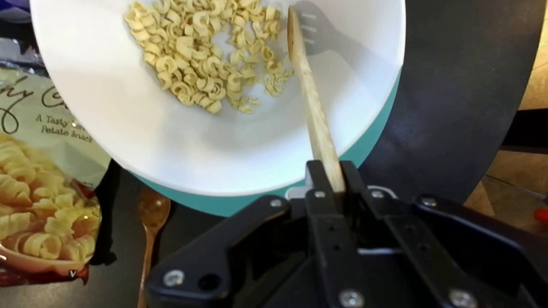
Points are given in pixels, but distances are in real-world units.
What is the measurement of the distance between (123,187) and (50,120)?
0.112 m

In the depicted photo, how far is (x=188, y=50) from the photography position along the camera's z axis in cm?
30.4

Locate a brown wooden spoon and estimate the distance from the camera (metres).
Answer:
(153, 213), 0.405 metres

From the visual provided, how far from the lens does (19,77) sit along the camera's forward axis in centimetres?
33.0

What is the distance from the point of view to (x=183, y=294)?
7.9cm

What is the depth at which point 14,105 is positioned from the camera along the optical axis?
327mm

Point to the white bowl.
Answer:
[141,136]

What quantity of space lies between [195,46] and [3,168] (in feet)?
0.819

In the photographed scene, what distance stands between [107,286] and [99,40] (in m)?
0.318

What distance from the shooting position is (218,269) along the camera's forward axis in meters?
0.087

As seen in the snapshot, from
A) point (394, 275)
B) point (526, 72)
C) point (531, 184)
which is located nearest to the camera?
point (394, 275)

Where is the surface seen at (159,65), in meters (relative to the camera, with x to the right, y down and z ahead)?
(-0.111, -0.085, 0.298)

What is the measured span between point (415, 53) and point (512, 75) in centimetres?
13.4

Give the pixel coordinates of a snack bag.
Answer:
[43, 192]

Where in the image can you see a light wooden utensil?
(315, 111)

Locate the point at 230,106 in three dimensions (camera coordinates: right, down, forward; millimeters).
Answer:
(-47, -51, 329)

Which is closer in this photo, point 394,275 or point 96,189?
point 394,275

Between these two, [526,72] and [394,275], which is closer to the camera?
[394,275]

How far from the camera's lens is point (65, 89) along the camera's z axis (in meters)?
0.242

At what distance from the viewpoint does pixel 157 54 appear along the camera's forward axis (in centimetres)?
29.9

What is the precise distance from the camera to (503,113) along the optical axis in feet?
1.367
